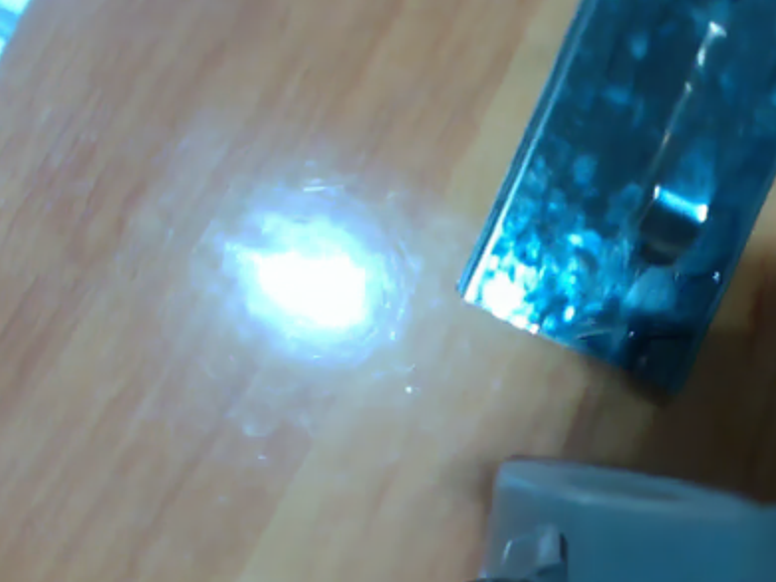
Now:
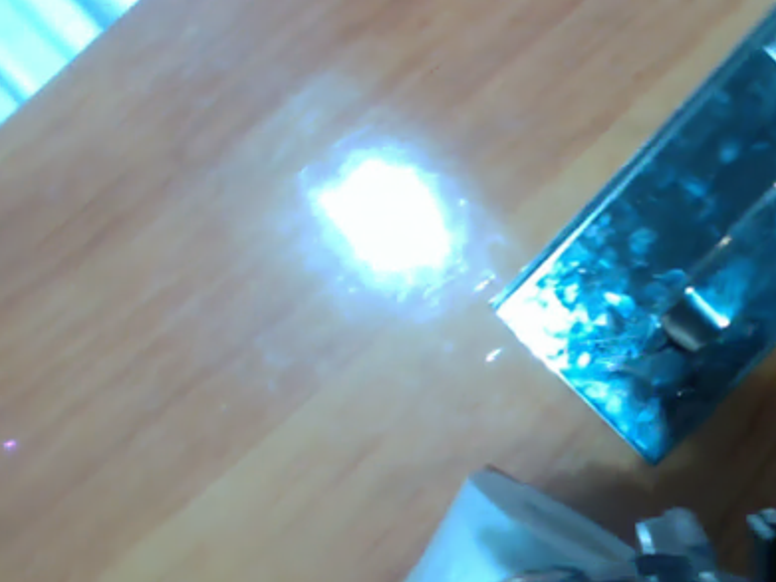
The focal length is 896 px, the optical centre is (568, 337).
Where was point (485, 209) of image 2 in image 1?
[415, 194]
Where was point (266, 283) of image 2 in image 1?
[218, 350]
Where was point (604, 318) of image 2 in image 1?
[574, 263]
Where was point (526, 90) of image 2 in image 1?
[412, 57]
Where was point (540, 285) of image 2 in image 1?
[498, 251]
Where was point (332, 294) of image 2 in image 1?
[290, 338]
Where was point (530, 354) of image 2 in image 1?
[514, 327]
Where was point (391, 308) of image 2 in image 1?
[355, 333]
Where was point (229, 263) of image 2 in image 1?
[170, 344]
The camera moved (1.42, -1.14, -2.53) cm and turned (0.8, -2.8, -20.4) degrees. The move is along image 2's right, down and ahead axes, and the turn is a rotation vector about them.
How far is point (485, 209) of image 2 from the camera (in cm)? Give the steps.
In image 1: (415, 194)
Lens distortion: small
With the camera's turn undone = (415, 194) rotated by (-0.8, 2.8, 20.4) degrees = (516, 171)
Parallax in y = 171 - 209 = -38 px
Pixels from centre = 171 - 337 = -166 px
Depth = (focal length * move down - pixels from centre * move ahead) / parallax = (896 * (-1.14) - (-166) * (-2.53)) / (-38) = (-1021.44 - 419.98) / (-38) = -1441.42 / (-38) = 37.9 cm
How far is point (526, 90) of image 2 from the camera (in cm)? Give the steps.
In image 1: (412, 57)
Lens distortion: small
With the camera's turn undone = (412, 57) rotated by (-0.8, 2.8, 20.4) degrees = (560, 43)
Parallax in y = 43 - 90 = -47 px
Pixels from centre = 43 - 337 = -294 px
Depth = (focal length * move down - pixels from centre * move ahead) / parallax = (896 * (-1.14) - (-294) * (-2.53)) / (-47) = (-1021.44 - 743.82) / (-47) = -1765.26 / (-47) = 37.6 cm
